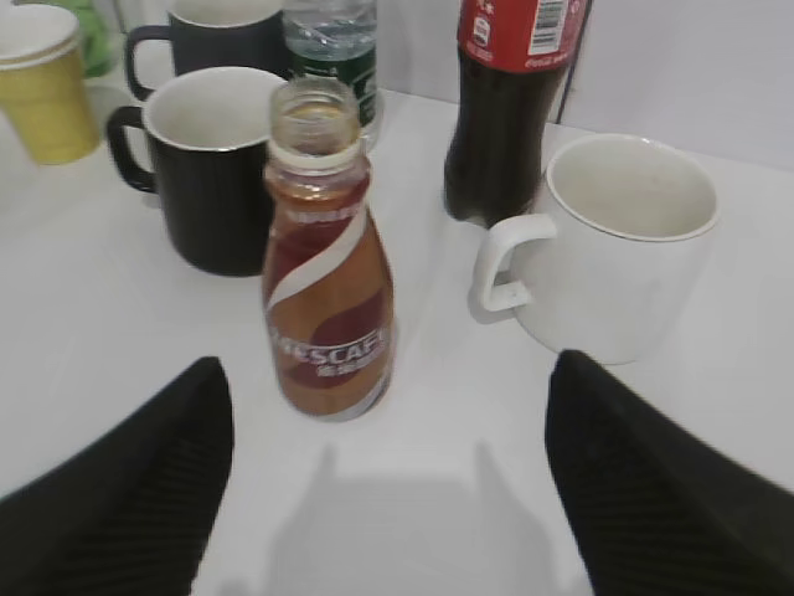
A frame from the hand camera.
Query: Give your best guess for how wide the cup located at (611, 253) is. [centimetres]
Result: 9.0 cm wide.
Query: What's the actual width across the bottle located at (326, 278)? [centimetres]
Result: About 4.4 cm across.
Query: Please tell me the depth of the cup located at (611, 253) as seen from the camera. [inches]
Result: I'd say 10.6 in.
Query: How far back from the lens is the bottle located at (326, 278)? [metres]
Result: 0.224 m from the camera.
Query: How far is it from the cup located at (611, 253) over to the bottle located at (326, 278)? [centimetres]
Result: 12.8 cm or so.
